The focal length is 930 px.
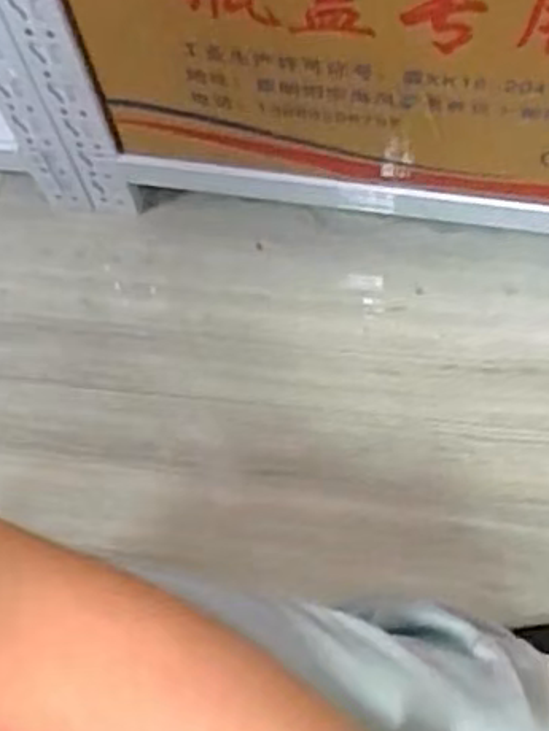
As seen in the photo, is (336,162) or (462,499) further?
(462,499)

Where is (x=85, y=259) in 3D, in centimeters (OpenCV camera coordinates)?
(-21.9, -12.5, 107.8)

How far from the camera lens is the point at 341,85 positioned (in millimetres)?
752

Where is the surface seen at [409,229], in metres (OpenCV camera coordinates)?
(0.156, -0.158, 1.054)

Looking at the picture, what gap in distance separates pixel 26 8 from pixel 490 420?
0.62 m

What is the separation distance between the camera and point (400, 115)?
783 millimetres

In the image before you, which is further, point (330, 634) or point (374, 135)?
point (374, 135)

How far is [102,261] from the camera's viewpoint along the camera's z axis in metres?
1.07

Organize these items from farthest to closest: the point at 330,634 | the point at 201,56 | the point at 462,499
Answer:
the point at 462,499
the point at 201,56
the point at 330,634

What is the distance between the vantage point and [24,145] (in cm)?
96.8

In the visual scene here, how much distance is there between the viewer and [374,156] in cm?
85.3

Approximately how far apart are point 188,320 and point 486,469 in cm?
36.4

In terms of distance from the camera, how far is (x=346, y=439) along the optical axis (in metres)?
1.00

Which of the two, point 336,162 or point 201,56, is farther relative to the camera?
point 336,162

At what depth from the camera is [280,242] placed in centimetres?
105.2

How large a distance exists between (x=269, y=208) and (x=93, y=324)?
24.1 cm

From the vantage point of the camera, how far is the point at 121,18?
0.72m

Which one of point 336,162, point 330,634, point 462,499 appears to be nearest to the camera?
point 330,634

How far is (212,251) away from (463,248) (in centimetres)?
29.0

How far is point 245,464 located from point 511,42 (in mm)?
527

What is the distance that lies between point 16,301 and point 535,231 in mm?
593

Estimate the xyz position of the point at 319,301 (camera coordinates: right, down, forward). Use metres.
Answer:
(0.050, -0.074, 1.035)

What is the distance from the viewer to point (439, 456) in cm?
99.8
